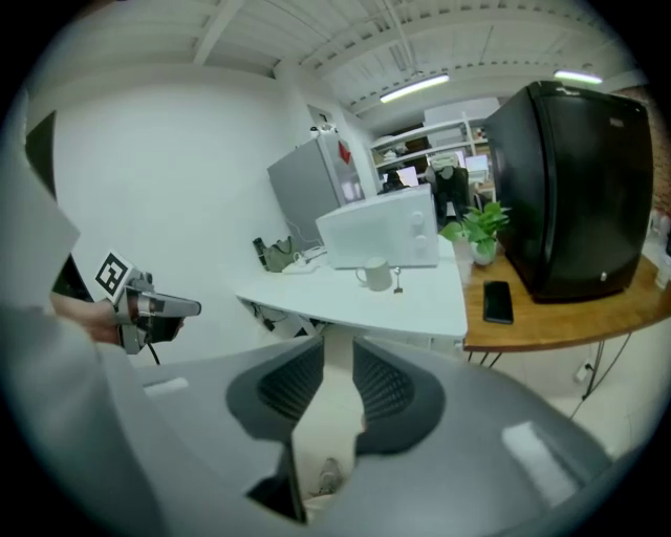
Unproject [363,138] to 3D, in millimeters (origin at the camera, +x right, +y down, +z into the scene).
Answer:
(557, -2662, 2855)

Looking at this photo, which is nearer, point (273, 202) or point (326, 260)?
point (326, 260)

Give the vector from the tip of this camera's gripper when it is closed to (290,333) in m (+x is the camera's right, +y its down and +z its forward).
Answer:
(-0.396, 0.557, 1.172)

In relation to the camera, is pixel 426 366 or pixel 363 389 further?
pixel 363 389

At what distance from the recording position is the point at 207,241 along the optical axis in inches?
32.60

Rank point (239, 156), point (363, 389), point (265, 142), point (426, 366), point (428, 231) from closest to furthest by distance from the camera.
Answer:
point (426, 366) → point (363, 389) → point (428, 231) → point (239, 156) → point (265, 142)

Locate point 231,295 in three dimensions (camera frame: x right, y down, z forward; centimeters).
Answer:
(-71.4, 21.7, 93.7)

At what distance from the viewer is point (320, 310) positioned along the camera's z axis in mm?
510

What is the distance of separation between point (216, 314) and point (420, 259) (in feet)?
3.85

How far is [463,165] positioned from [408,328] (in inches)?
119.24

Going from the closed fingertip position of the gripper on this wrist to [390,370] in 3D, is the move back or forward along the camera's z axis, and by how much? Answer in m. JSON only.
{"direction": "back", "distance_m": 0.035}

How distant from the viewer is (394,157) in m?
2.79

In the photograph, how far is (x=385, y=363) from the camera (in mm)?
76

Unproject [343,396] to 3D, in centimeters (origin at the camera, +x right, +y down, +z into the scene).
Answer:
(3.8, 84.5, 82.0)

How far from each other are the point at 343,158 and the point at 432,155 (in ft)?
8.49

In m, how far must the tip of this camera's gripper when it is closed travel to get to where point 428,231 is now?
0.47

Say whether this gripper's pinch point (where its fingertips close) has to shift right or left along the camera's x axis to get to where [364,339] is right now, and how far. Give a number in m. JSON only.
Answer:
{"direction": "right", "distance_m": 0.026}

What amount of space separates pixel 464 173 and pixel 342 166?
1.30m

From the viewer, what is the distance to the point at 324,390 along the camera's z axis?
2.927 feet

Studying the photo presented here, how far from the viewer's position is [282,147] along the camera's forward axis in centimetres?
126.0

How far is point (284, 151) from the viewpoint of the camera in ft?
4.20

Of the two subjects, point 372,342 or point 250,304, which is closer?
point 372,342

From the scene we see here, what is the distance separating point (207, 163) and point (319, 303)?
3.890ft

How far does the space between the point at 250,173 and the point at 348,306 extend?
1226mm

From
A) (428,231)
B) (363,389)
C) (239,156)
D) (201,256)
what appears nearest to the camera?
(363,389)

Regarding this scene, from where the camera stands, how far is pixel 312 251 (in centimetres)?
114.4

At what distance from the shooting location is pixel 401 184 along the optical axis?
204.8 cm
